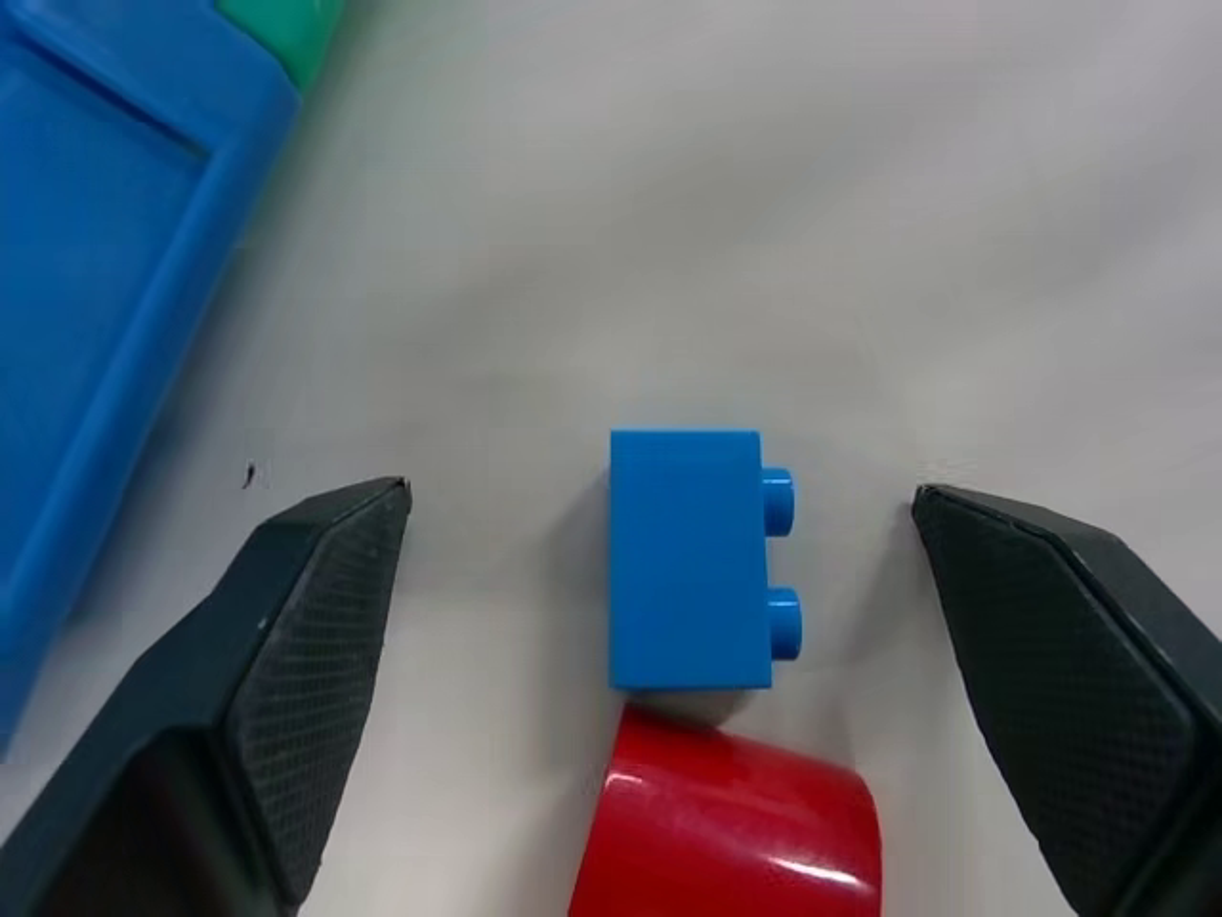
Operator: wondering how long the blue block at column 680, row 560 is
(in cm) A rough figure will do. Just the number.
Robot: 3
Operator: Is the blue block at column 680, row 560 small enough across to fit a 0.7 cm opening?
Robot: no
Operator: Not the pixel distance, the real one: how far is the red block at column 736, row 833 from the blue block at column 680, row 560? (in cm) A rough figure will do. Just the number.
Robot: 3
